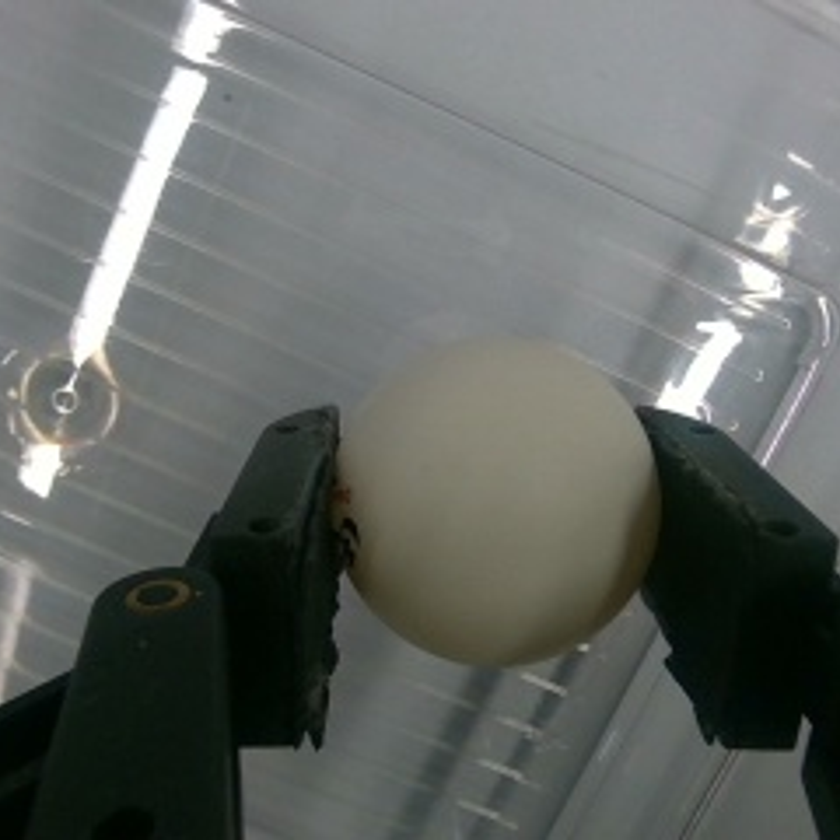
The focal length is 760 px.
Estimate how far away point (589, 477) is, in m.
0.074
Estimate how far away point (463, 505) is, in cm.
7.2
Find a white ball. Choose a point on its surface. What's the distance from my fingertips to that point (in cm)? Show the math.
Where the fingertips would meet: pixel (485, 470), depth ≈ 11.4 cm
White ball: pixel (498, 502), depth ≈ 7.2 cm
Forward = object depth - fingertip depth = 7.2 - 11.4 = -4.2 cm
Right of the fingertips ≈ -0.2 cm
Down from the fingertips ≈ 0.0 cm
Straight-line distance = sqrt(forward^2 + right^2 + down^2) = sqrt((-4.2)^2 + (-0.2)^2 + 0.0^2) = 4.2 cm
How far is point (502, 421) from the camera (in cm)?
7.5
